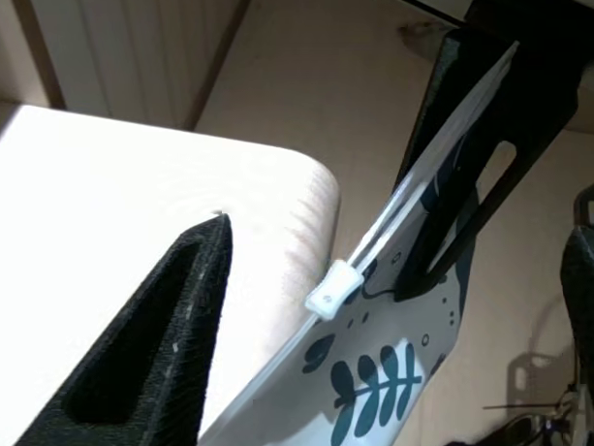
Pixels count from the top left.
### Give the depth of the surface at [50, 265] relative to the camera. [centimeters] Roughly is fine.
35 centimeters

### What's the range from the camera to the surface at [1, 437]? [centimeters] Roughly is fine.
29 centimeters

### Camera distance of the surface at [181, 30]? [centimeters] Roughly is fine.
130 centimeters

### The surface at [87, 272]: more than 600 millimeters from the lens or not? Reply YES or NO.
NO

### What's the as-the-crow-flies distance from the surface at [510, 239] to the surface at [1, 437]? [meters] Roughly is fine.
1.17 meters

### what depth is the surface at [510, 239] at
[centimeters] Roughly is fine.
130 centimeters

